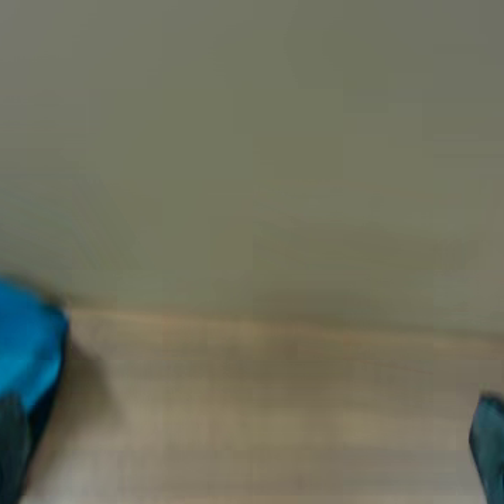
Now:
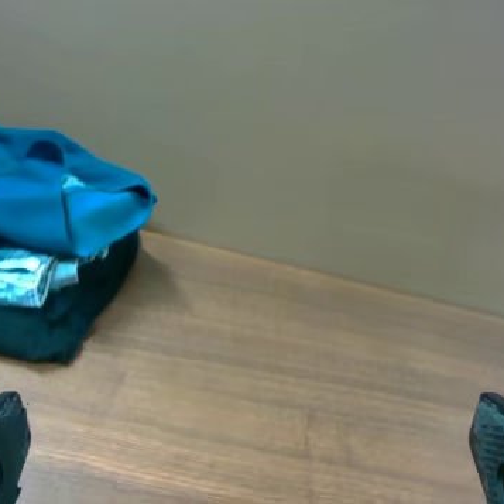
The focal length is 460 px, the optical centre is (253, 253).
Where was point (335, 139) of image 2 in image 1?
[254, 216]
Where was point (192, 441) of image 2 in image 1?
out of view
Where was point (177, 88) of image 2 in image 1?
[68, 188]
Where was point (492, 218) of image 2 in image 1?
[428, 263]
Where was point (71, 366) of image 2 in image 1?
out of view
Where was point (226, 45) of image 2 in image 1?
[112, 144]
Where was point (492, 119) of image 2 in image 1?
[423, 182]
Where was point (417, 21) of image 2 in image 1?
[330, 100]
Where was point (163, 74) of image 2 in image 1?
[47, 177]
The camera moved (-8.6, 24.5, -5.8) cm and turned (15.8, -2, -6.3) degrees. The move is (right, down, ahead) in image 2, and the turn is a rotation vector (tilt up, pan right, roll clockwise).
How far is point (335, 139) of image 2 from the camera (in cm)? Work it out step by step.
In image 1: (254, 216)
Lens distortion: small
Corrected for the turn = (254, 216) rotated by (-15.8, 2, 6.3) degrees = (267, 345)
Shift in y = 345 - 139 = 206 px
Pixels from centre = 345 - 253 = 92 px
Depth = (focal length * move down - pixels from centre * move ahead) / shift = (460 * 24.5 - 92 * (-5.8)) / 206 = (11270 - (-533.6)) / 206 = 11803.6 / 206 = 57.3 cm
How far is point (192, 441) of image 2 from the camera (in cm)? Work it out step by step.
In image 1: out of view, so can't triangulate
Depth ≈ 35.1 cm
